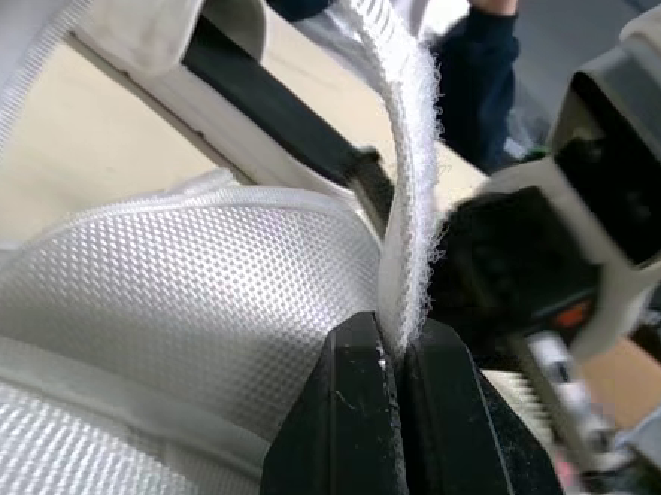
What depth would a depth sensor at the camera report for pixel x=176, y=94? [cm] 30 cm
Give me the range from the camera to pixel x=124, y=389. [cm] 9 cm
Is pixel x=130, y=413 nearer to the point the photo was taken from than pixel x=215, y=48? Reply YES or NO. YES
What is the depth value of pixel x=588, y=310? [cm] 15 cm
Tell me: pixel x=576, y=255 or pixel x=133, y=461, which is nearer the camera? pixel x=133, y=461
